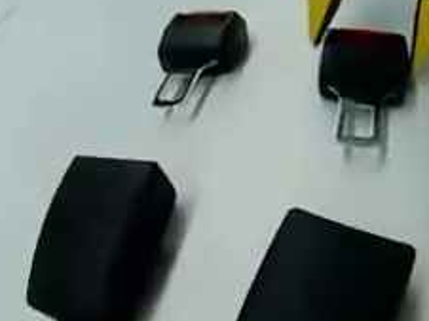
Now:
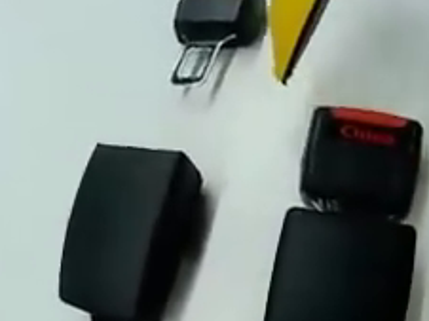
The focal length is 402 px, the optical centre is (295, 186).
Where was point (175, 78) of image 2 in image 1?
[157, 101]
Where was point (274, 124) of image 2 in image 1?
[248, 144]
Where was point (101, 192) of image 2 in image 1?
[76, 201]
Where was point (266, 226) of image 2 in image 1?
[243, 236]
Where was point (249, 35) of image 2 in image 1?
[231, 61]
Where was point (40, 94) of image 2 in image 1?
[29, 117]
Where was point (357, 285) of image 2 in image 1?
[326, 286]
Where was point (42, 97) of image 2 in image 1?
[30, 120]
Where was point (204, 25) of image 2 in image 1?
[186, 53]
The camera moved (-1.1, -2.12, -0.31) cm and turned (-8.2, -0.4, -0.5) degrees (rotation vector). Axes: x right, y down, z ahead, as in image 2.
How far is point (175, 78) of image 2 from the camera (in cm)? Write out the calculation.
Same point in image 1: (157, 101)
Lens distortion: too large to triangulate
Depth ≈ 22.5 cm
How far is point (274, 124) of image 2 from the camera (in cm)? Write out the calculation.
Same point in image 1: (248, 144)
Lens distortion: small
With the camera's turn undone = (248, 144) rotated by (8.2, 0.4, 0.5) degrees = (250, 84)
Shift in y = 84 - 124 = -40 px
Pixels from centre = 84 - 186 = -102 px
Depth = (focal length * move down - pixels from centre * move ahead) / shift = (402 * (-2.12) - (-102) * (-0.31)) / (-40) = (-852.24 - 31.62) / (-40) = -883.86 / (-40) = 22.1 cm
